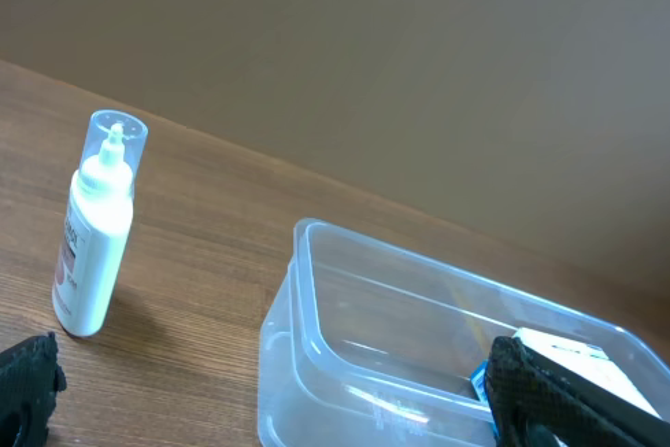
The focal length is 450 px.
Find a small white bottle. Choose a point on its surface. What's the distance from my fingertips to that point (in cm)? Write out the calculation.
Where the fingertips would meet: at (271, 358), depth ≈ 9.5 cm
Small white bottle: at (102, 185), depth ≈ 23.6 cm
Ahead = object depth - fingertip depth = 23.6 - 9.5 = 14.1 cm
Right of the fingertips ≈ -9.1 cm
Down from the fingertips ≈ -4.2 cm
Straight-line distance = sqrt(ahead^2 + right^2 + down^2) = sqrt(14.1^2 + (-9.1)^2 + (-4.2)^2) = 17.3 cm
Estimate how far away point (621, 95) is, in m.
0.592
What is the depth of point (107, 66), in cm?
55.7
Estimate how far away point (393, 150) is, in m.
0.628
